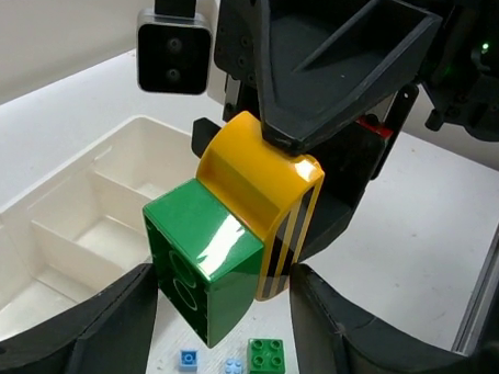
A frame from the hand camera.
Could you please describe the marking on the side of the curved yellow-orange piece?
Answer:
It has dark stripes running along its side.
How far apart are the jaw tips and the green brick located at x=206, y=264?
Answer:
about 4.2 cm
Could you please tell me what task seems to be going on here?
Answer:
Grippers handling toy bricks
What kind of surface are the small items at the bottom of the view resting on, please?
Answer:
A plain white surface
